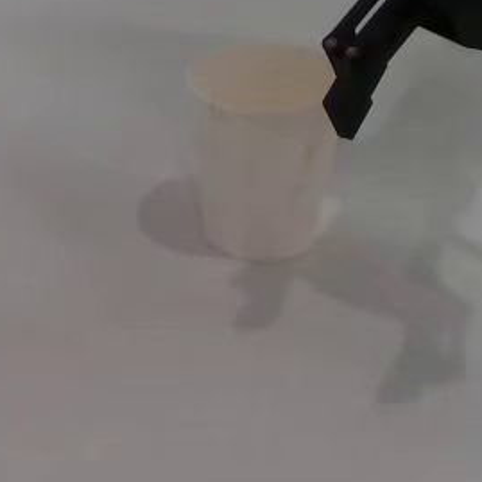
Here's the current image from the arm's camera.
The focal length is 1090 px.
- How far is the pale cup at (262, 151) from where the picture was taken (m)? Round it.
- It's roughly 0.45m from the lens.
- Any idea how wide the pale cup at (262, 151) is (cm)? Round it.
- About 6cm.
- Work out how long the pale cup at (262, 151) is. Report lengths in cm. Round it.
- My estimate is 10cm.
